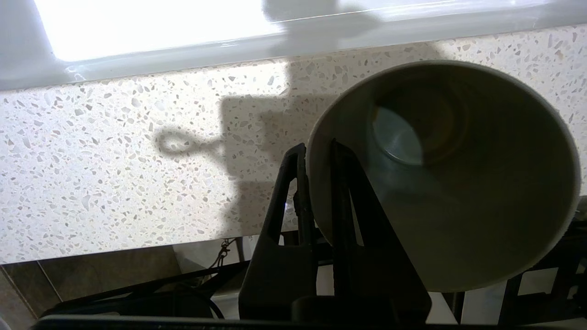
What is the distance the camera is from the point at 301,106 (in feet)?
0.647

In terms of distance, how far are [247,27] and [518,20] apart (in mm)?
259

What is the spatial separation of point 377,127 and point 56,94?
0.203m

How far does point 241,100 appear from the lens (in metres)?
0.193

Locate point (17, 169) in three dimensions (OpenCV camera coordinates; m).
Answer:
(-0.190, 0.000, 0.204)

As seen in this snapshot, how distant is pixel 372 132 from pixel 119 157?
0.172 metres

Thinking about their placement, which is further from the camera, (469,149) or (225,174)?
(225,174)

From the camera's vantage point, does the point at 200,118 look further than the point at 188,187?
No

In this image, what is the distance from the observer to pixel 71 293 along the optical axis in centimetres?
71.6

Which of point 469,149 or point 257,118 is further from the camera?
point 257,118

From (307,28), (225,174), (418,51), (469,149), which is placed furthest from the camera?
(307,28)

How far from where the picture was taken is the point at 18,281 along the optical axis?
591 mm

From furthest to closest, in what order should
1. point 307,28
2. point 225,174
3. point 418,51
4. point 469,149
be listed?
point 307,28 → point 225,174 → point 418,51 → point 469,149

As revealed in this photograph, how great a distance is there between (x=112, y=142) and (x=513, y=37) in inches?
10.57

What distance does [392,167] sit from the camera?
0.636ft

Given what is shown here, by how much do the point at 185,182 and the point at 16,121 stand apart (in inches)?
4.33

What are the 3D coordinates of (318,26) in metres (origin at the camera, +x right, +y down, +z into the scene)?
(0.025, -0.140, 0.293)

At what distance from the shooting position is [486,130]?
151 millimetres

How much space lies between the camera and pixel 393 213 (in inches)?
6.61

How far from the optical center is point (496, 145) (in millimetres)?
145

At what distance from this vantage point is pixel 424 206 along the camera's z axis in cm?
16.9

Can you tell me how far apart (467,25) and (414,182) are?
0.199 m

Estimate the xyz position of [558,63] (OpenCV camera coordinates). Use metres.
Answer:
(0.174, -0.070, 0.196)
